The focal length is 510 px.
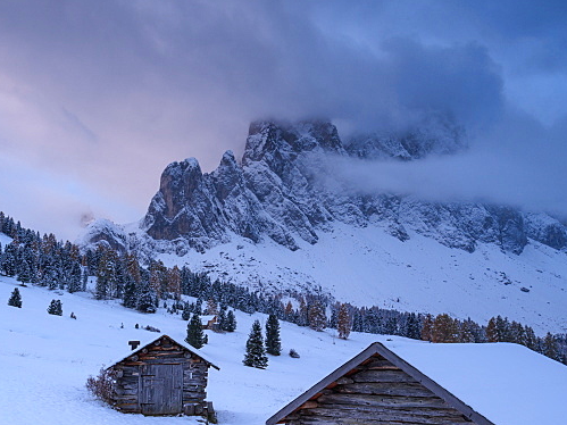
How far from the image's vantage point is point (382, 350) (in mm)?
15035

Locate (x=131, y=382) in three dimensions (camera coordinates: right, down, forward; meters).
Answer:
(-9.32, 10.56, 29.71)

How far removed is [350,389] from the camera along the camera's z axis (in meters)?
16.0

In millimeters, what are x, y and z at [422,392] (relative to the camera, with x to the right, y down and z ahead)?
(3544, 4945, 14716)

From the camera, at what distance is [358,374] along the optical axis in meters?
15.9

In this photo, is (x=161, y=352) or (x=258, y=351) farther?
(x=258, y=351)

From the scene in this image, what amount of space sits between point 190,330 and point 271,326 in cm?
1743

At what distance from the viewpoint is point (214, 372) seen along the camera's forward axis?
169 ft

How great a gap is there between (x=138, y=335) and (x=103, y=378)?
37277 mm

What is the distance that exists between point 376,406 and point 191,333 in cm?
5357

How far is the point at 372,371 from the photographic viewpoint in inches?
617

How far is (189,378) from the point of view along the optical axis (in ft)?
102

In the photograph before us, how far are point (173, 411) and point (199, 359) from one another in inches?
138

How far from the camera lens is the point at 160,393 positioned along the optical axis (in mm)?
30205

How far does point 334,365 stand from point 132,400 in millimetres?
53764

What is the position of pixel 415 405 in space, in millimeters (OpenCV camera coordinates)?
(3374, 5292, 14700)

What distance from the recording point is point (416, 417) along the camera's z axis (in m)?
14.6

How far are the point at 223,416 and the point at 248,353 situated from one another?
3337 cm

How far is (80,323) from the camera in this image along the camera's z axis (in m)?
65.0
